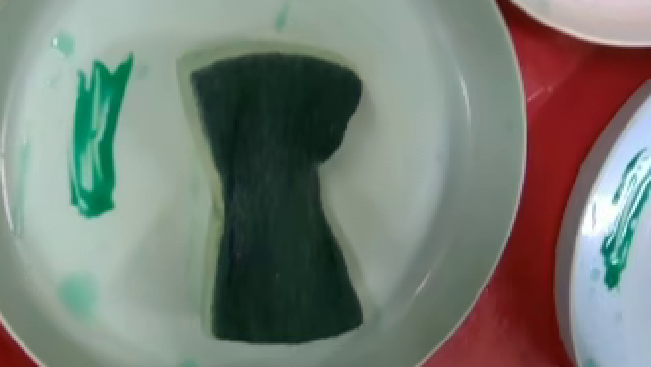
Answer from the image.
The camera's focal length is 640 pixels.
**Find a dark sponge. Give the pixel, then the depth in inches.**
<271, 191>, 8 in

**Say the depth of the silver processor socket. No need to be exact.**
No silver processor socket in this image

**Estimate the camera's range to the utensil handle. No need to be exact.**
No utensil handle visible

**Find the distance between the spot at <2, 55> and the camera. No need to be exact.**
7 in

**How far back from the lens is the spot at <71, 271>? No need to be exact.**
8 in

